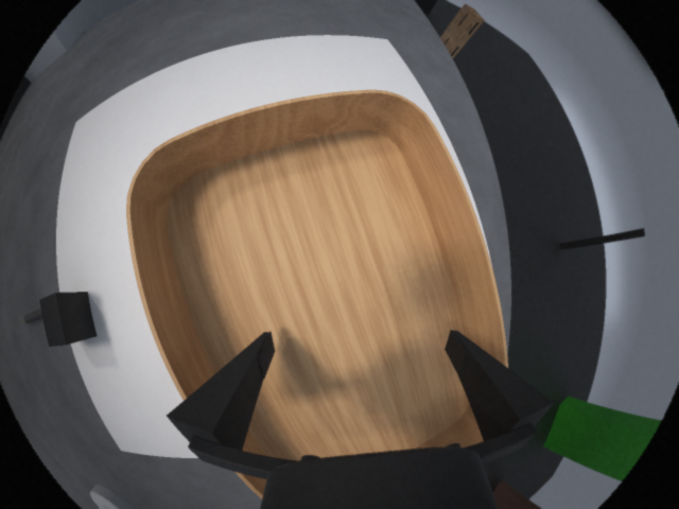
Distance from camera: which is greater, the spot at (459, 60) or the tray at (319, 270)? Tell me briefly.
The spot at (459, 60) is deeper.
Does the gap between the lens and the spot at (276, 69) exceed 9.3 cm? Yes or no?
Yes
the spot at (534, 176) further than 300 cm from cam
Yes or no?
No
